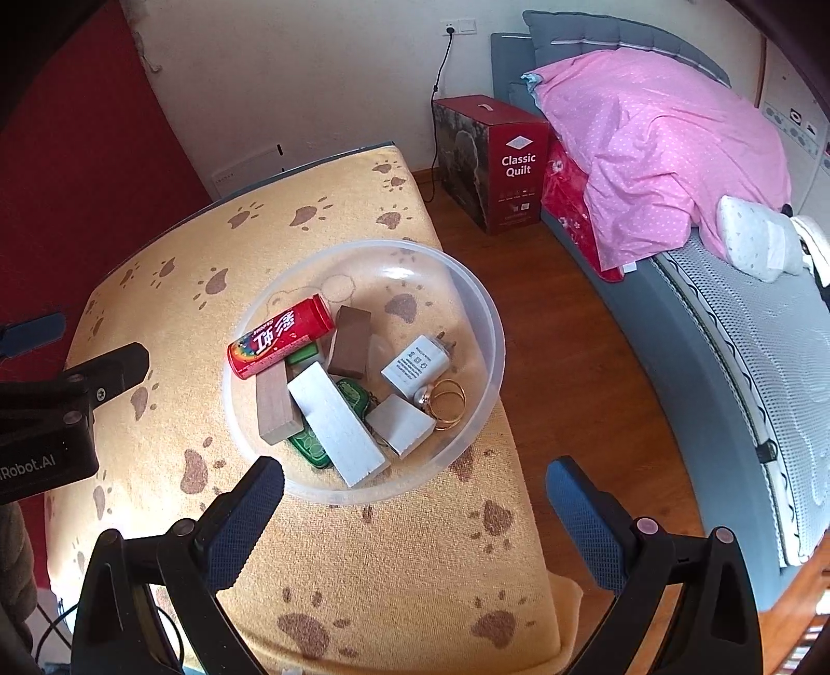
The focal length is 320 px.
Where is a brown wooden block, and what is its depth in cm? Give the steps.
Position in the image: (350, 343)
Edges: (332, 339), (369, 345)
Size in pixels = sqrt((369 - 332)^2 + (345 - 339)^2) = 37 px
Actual size ≈ 2.9 cm
Distance from the camera = focal length * actual size / size in pixels = 320 * 2.9 / 37 = 25.1 cm
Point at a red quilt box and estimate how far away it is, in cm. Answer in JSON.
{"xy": [491, 144], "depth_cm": 92.2}
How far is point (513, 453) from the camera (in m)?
0.216
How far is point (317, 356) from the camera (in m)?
0.250
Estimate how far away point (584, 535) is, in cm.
7.6
